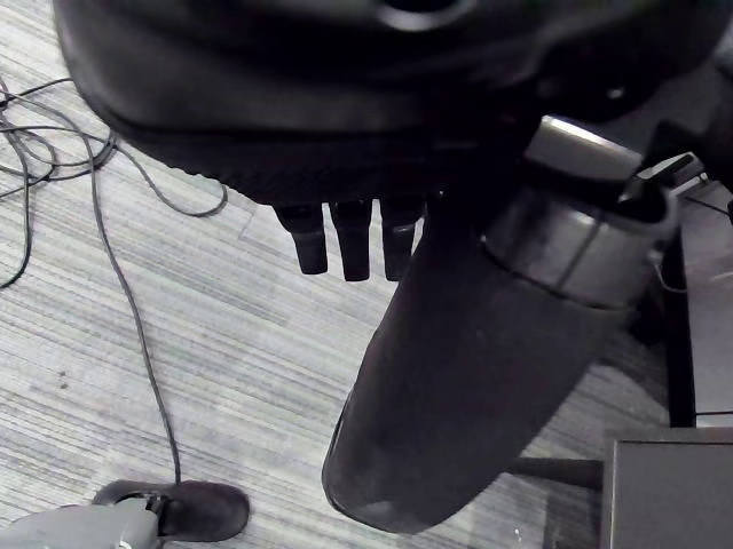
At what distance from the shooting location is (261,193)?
0.251 ft

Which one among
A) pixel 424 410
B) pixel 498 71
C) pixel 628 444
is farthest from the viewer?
pixel 628 444

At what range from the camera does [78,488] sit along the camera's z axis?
0.47 metres

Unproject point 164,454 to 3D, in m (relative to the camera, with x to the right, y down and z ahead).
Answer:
(-0.323, 0.243, 0.509)

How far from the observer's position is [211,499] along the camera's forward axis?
0.50 metres

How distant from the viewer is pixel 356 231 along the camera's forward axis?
145mm

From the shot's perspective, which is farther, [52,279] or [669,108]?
[52,279]

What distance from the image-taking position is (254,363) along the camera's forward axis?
0.58 metres

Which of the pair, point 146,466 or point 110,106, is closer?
point 110,106

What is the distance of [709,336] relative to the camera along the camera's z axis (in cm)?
81.8

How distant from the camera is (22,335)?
48.9cm

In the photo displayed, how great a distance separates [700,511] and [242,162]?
48.2cm

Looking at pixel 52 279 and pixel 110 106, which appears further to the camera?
pixel 52 279

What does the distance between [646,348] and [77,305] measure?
1256 millimetres

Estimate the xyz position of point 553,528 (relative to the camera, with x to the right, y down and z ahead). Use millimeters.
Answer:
(348, 494, 716)

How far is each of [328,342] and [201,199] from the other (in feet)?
1.15

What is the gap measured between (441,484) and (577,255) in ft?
0.17

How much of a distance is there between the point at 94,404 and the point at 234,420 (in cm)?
19.2

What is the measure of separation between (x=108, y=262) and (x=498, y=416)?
2.236 feet

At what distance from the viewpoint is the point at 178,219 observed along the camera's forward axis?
2.005 feet

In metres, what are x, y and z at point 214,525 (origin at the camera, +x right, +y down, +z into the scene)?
(-0.241, 0.336, 0.492)

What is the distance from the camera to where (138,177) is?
0.61 meters

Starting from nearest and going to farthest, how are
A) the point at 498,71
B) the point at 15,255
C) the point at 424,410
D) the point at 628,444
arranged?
the point at 498,71, the point at 424,410, the point at 628,444, the point at 15,255
